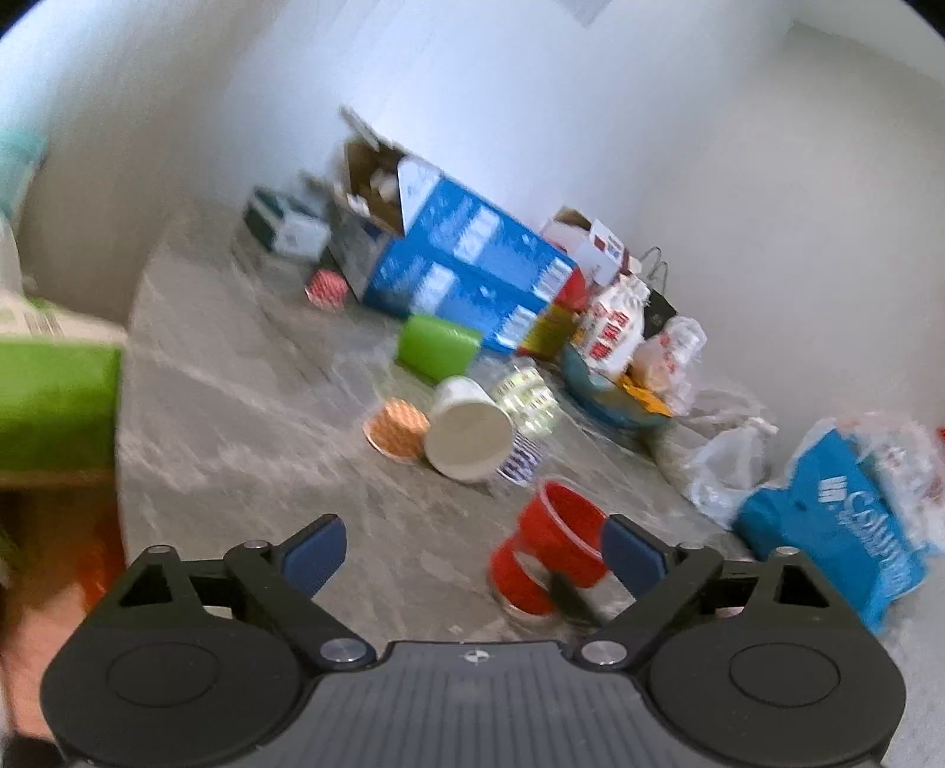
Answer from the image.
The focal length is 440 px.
object width the green cup at pixel x=434, y=348 = 81 mm
object width the white paper cup at pixel x=467, y=443 = 67 mm
depth reading for the snack bag at pixel x=608, y=334 = 688 mm
